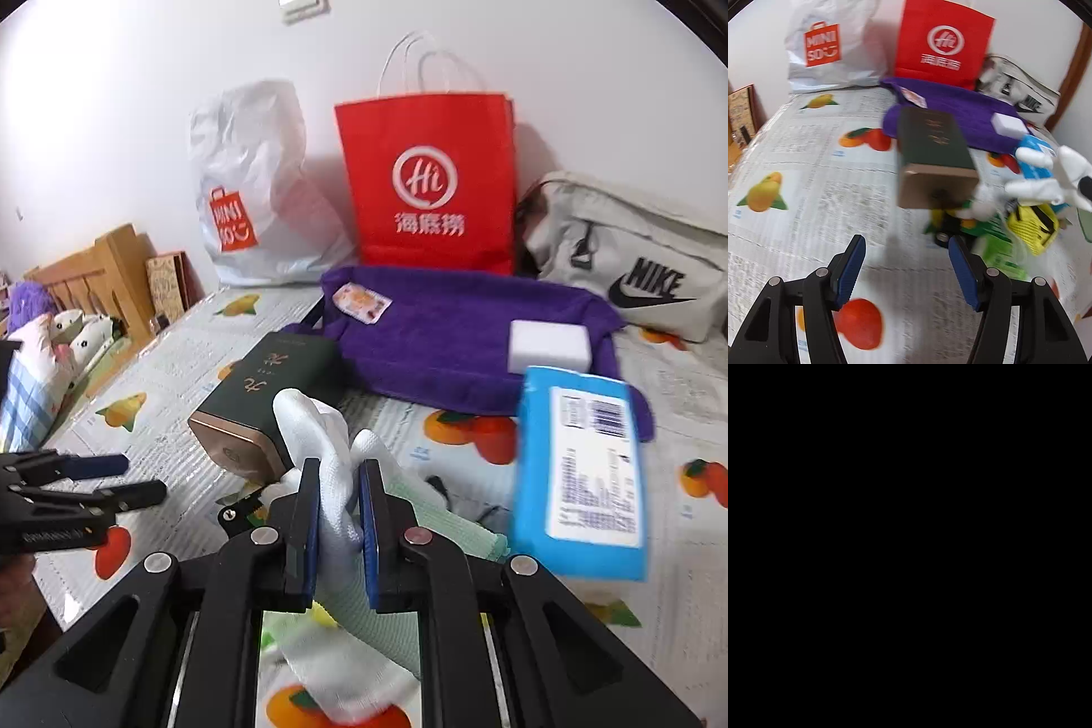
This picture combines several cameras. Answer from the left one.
<question>the depth at the white glove at pixel (329, 448)?</question>
<answer>About 113 millimetres.</answer>
<question>How far back from the lens is the purple towel at pixel (446, 342)?</question>
<answer>Approximately 368 millimetres.</answer>
<question>Looking at this photo, what's the depth of the point at (126, 341)?</question>
<answer>About 965 millimetres.</answer>
<question>Where along the depth axis is the point at (560, 160), counting from the camera?</question>
<answer>I'd estimate 400 millimetres.</answer>
<question>Say which is nearer to the lens: the point at (486, 193) or the point at (131, 274).</question>
<answer>The point at (486, 193) is nearer the lens.</answer>
<question>As seen in the photo, which lies farther from the camera: the point at (269, 246) or the point at (234, 495)?</question>
<answer>The point at (269, 246), I'd say.</answer>
<question>If you measured straight from the point at (126, 341) to the purple towel at pixel (446, 342) with a ruler, what would you get?</question>
<answer>Roughly 1073 millimetres.</answer>
<question>How far does the point at (569, 410) lie from the point of view of this shot?</question>
<answer>Around 202 millimetres.</answer>
